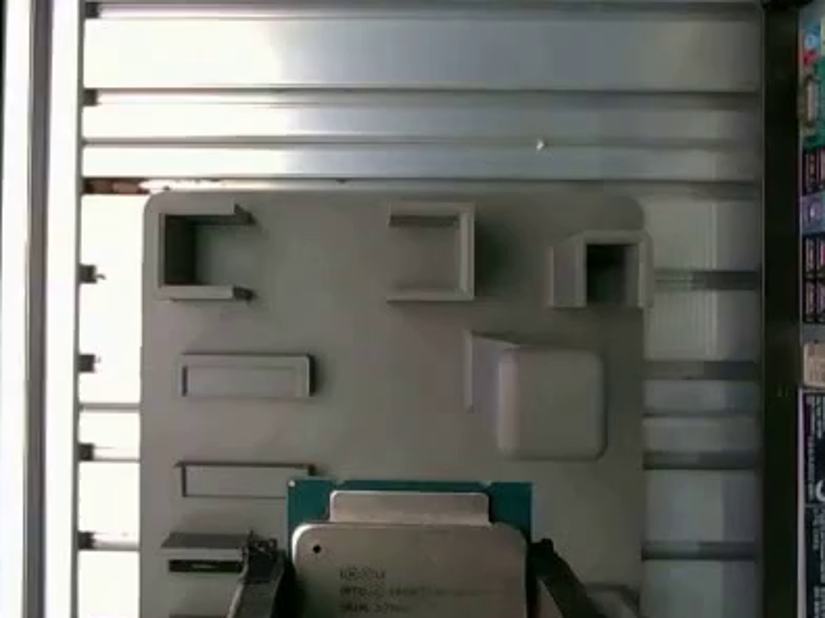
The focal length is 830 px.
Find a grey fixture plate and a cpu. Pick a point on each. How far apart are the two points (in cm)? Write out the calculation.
Grey fixture plate: pixel (372, 343), depth ≈ 35.9 cm
Cpu: pixel (408, 616), depth ≈ 14.7 cm
Offset in the image plane ≈ 3.6 cm
Depth offset = 35.9 − 14.7 = 21.2 cm
Straight-line distance = √(offset in the image plane² + depth offset²) = √(3.6² + 21.2²) = 21.5 cm
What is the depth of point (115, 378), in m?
0.371
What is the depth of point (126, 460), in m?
0.372
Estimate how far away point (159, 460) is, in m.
0.361
